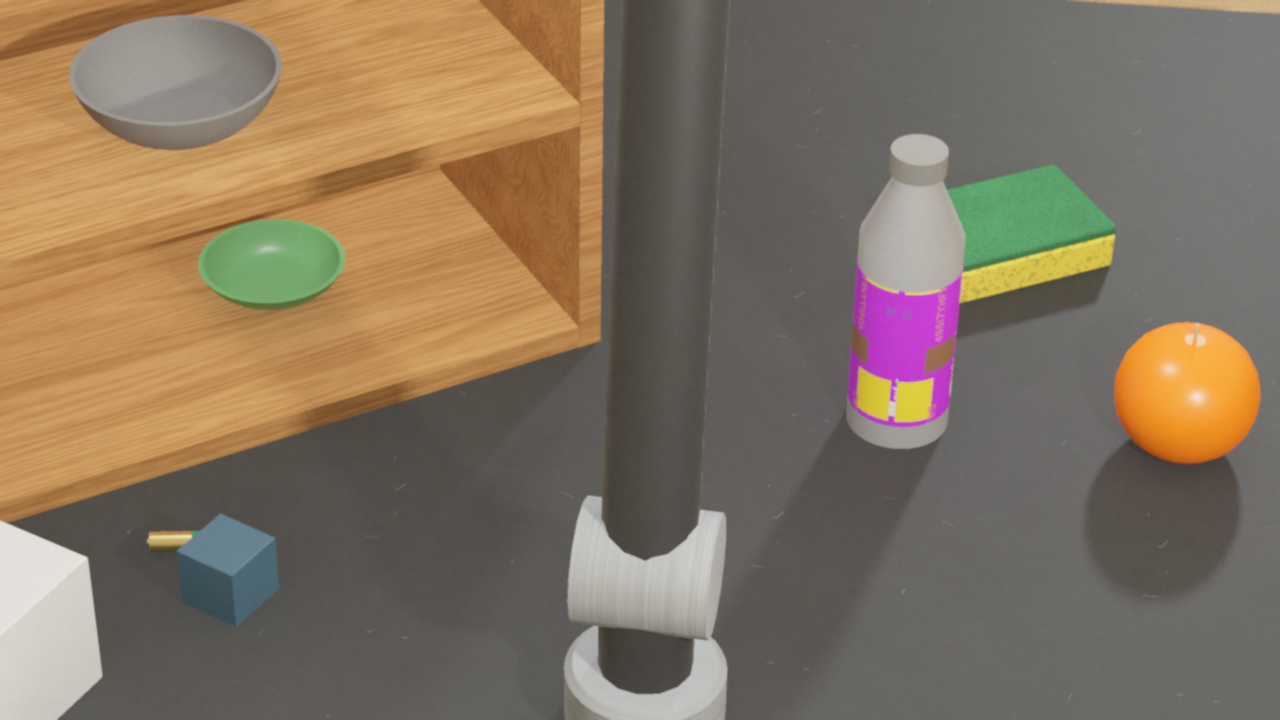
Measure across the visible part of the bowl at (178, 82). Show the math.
Physical span ≈ 10.8 cm
Endpoints: (70, 82), (277, 82)
Span in the image = 277 - 70 = 207 px
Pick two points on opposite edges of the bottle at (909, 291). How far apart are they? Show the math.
Physical span ≈ 5.6 cm
Endpoints: (855, 287), (959, 295)
Span in the image = √((959 - 855)² + (295 - 287)²) = 104 px
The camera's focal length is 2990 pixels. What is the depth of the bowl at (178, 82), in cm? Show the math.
Depth = focal length × physical span / span in the image = 2990 × 10.8 / 207 = 156.0 cm
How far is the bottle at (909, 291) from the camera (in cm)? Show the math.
Depth = focal length × physical span / span in the image = 2990 × 5.6 / 104 = 161.0 cm
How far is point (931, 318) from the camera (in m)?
1.592
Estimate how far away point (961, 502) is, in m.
1.606
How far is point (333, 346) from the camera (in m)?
1.686
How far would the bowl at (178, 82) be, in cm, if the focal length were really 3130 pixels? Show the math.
Depth = focal length × physical span / span in the image = 3130 × 10.8 / 207 = 163.3 cm
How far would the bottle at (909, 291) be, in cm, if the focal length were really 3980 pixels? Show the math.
Depth = focal length × physical span / span in the image = 3980 × 5.6 / 104 = 214.3 cm
